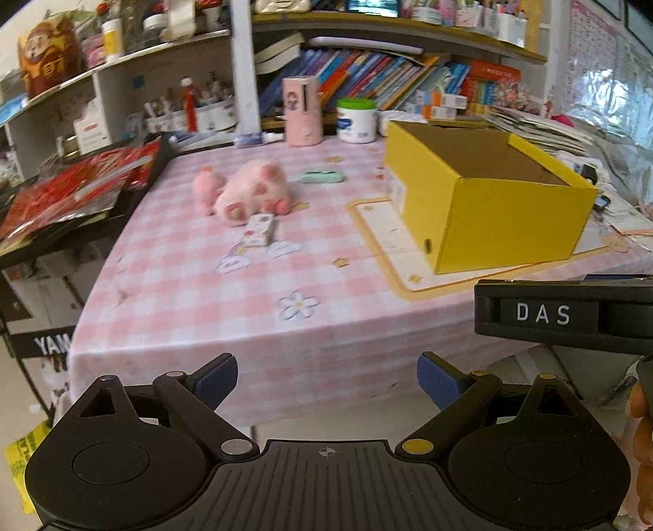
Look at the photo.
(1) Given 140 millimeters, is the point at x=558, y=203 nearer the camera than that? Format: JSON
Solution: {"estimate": false}
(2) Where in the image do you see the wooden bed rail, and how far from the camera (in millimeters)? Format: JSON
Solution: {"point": null, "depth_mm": null}
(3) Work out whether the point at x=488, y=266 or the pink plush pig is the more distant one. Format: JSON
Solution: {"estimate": "pink plush pig"}
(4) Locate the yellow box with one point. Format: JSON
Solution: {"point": [506, 228]}
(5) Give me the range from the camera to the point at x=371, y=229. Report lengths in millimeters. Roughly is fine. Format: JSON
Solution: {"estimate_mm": 410}
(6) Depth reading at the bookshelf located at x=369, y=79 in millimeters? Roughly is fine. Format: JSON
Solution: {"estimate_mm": 755}
